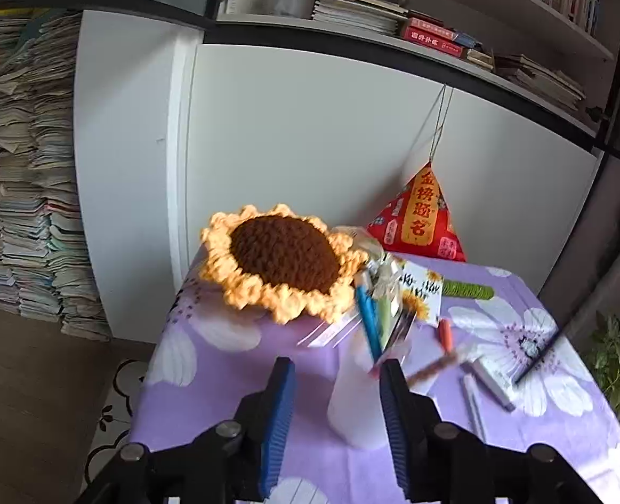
### Let me check the distance from the table at 212,364 to the cup at 359,407.
[1] 155 millimeters
[2] 335 millimeters
[3] 492 millimeters
[4] 228 millimeters
[1]

### What is the distance between point 254,250 and point 335,108, measured point to point?
[1] 764 millimeters
[2] 391 millimeters
[2]

### how far away is point 201,285 from point 199,71
[1] 437 millimeters
[2] 760 millimeters
[1]

### Distance of point 407,401 from camera < 200 millimeters?
[1] No
[2] Yes
[2]

### How far is the cup at 359,407 from me, looking through this camera?
[1] 218 millimeters
[2] 106 millimeters
[3] 52 millimeters
[1]

### how far point 407,401 from point 214,327
[1] 509 millimeters
[2] 290 millimeters
[2]

### Guess how far the table at 212,364 is from the lens.
[1] 299 millimeters
[2] 459 millimeters
[3] 194 millimeters
[1]

### camera to point 550,261 distance pls
[1] 826 millimeters
[2] 1598 millimeters
[1]

